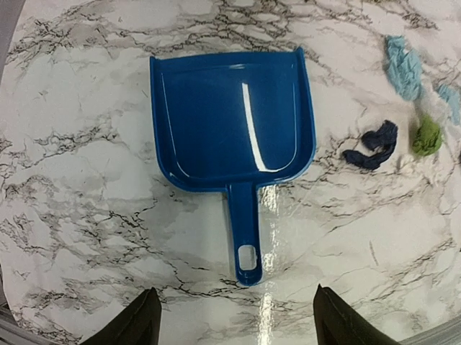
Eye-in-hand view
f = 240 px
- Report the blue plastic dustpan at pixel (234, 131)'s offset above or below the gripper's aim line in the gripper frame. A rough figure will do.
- Up by 4 cm.
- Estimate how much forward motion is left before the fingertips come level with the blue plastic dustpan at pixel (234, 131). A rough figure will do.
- 12 cm.
